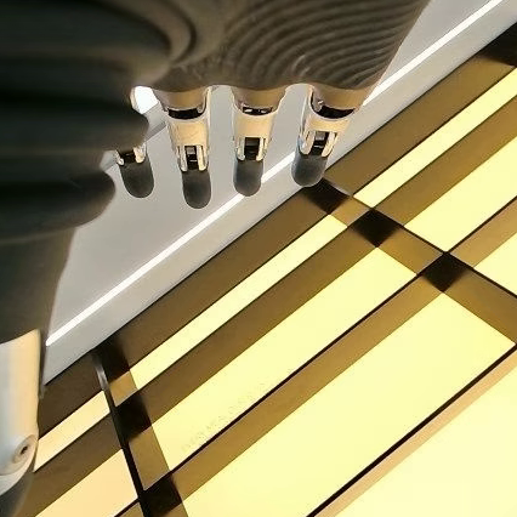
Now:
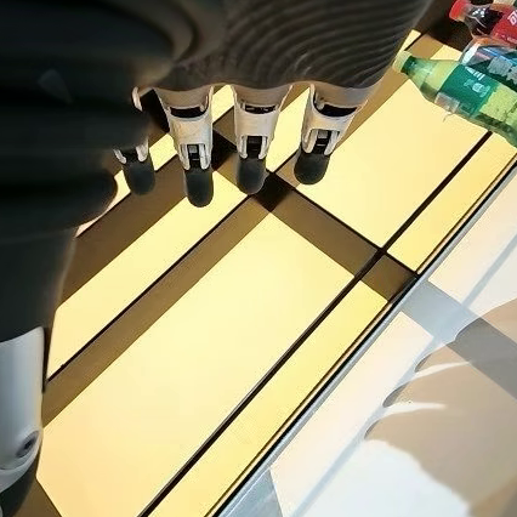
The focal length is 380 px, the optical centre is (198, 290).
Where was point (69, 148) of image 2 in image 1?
on the gripper
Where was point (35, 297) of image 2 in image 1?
on the gripper
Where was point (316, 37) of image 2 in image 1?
on the gripper
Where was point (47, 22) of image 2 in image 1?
on the gripper
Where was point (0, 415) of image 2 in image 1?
on the gripper
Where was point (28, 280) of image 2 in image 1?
on the gripper
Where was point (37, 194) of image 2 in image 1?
on the gripper
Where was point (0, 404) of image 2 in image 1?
on the gripper
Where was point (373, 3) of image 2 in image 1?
on the gripper
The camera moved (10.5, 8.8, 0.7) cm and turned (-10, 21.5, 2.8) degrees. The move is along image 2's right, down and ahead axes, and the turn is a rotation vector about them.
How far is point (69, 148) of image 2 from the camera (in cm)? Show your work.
Match in image 1: it moves with the camera, so can't triangulate
Estimated depth ≈ 5.6 cm
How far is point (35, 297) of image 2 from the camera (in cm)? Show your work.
Match in image 1: it moves with the camera, so can't triangulate
Estimated depth ≈ 6.3 cm
